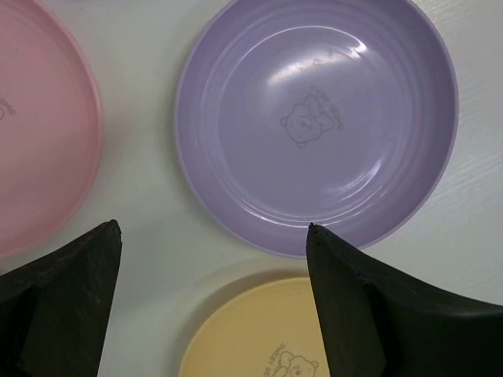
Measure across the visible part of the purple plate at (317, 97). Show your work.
Real span ≈ 19.9 cm
Edge pixels: (176, 135), (455, 87)
Span in pixels = √((455 − 176)² + (135 − 87)²) = 283 px
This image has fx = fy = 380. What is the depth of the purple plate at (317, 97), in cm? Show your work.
Distance = focal length × real span ÷ span in pixels = 380 × 19.9 ÷ 283 = 26.7 cm
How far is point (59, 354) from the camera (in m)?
0.09
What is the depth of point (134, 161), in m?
0.29
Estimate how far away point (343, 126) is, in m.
0.29
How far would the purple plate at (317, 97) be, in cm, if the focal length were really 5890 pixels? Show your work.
Distance = focal length × real span ÷ span in pixels = 5890 × 19.9 ÷ 283 = 414.2 cm
